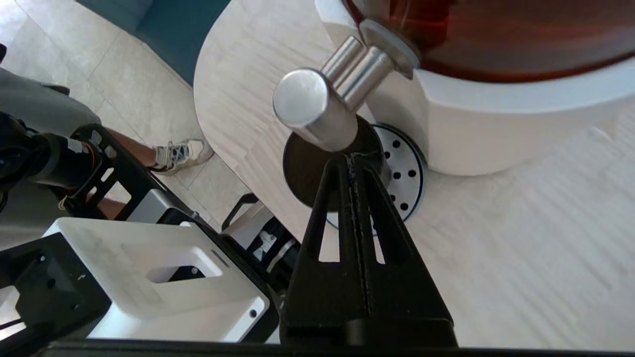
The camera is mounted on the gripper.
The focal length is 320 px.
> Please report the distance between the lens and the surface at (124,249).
The depth of the surface at (124,249) is 33.0 cm.
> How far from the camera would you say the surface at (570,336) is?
Looking through the camera, the surface at (570,336) is about 29.2 cm away.
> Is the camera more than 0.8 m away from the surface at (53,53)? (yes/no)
Yes.
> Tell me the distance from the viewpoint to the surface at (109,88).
Relative to the camera, the surface at (109,88) sits at a depth of 160.0 cm.
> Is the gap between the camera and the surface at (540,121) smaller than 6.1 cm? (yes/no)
No.
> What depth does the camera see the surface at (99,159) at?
The estimated depth of the surface at (99,159) from the camera is 56.2 cm.
